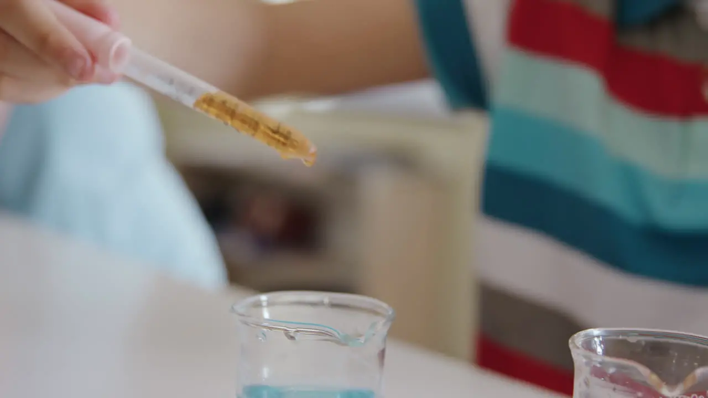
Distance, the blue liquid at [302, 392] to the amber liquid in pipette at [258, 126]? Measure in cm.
Roughly 8.4 centimeters.
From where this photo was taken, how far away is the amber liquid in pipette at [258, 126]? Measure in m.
Roughly 0.364 meters.
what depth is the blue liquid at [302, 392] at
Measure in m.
Roughly 0.346 meters.
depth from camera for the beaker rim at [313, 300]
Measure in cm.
Roughly 37.6 centimeters.
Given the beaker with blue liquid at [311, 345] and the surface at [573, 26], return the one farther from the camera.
The surface at [573, 26].
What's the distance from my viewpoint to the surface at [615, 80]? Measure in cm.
Roughly 54.2 centimeters.
